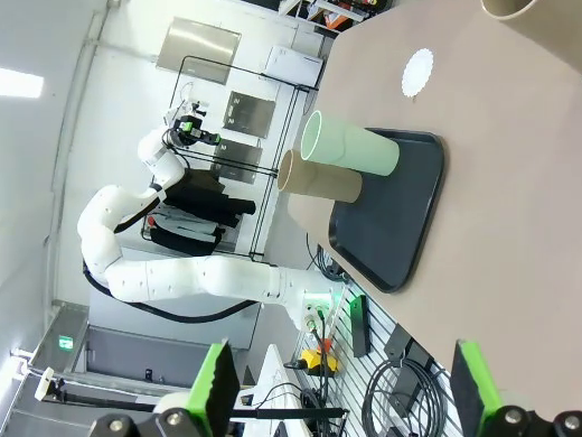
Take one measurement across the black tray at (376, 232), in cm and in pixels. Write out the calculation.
Actual size: about 26.4 cm
Opposite edges: (363, 273), (408, 131)
Size in the image = sqrt((408 - 363)^2 + (273 - 131)^2) = 149 px
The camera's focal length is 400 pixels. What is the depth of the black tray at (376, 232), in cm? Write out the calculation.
Distance from the camera = focal length * actual size / size in the image = 400 * 26.4 / 149 = 70.9 cm
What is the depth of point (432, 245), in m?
0.57
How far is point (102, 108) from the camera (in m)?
3.90
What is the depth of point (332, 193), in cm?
79.3
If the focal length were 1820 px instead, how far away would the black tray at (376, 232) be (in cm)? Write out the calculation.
Distance from the camera = focal length * actual size / size in the image = 1820 * 26.4 / 149 = 322.5 cm
